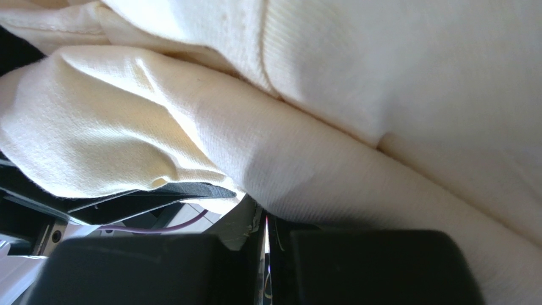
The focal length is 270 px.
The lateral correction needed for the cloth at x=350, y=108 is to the right.
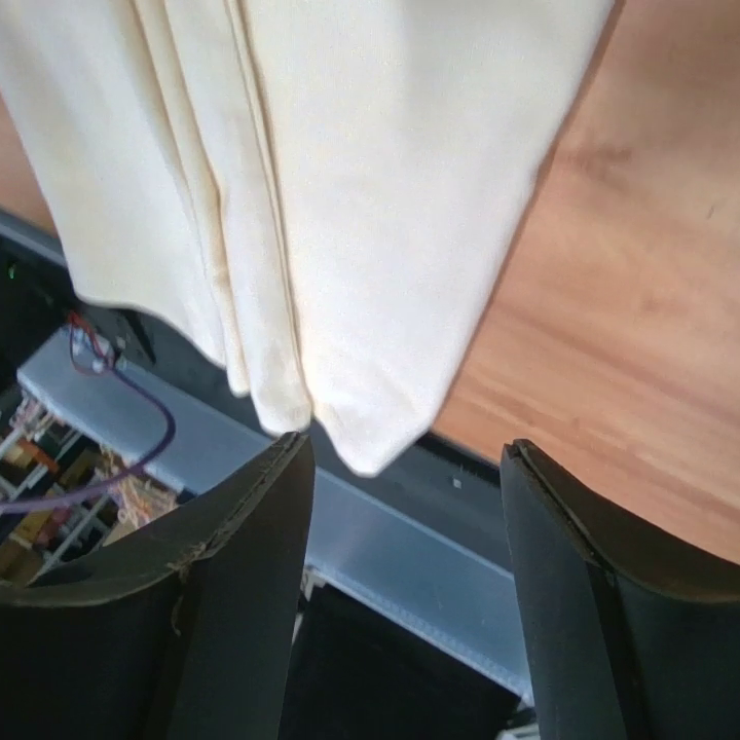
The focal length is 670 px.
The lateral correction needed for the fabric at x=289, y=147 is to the left.
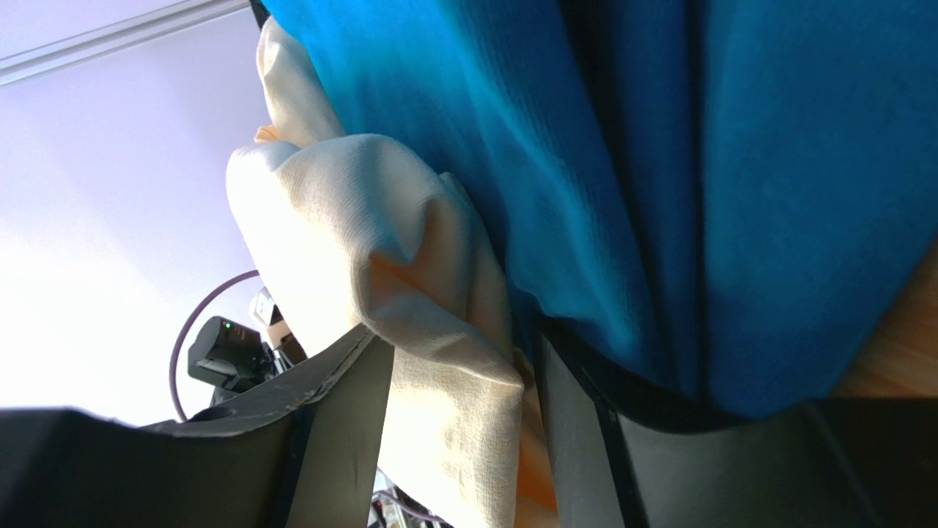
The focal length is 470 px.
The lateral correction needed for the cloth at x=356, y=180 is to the left.
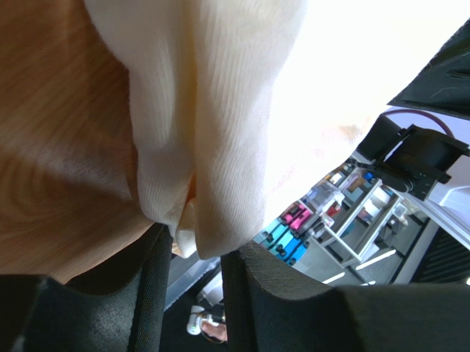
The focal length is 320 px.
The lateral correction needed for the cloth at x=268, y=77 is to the right.
